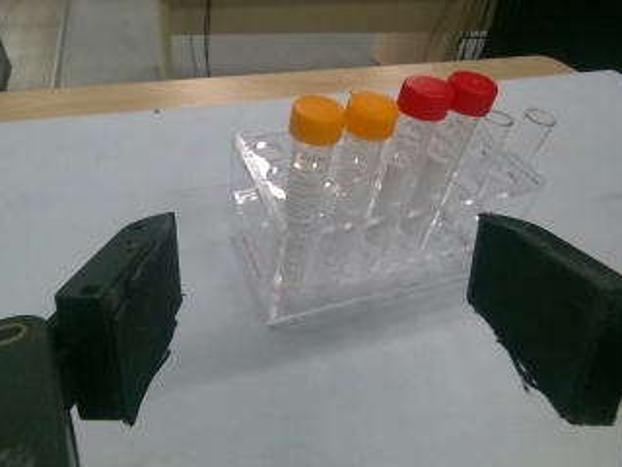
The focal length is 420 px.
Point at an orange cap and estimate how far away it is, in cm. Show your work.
Pixel: (317, 111)
Edge pixels: (290, 120), (343, 120)
Size in pixels = 343 - 290 = 53 px
Real size: about 2.0 cm
Distance = focal length * real size / size in pixels = 420 * 2.0 / 53 = 15.8 cm
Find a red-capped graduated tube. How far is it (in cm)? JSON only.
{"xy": [475, 88], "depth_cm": 17.2}
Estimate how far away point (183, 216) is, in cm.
28.7
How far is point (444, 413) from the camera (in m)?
0.20
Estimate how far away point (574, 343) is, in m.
0.07
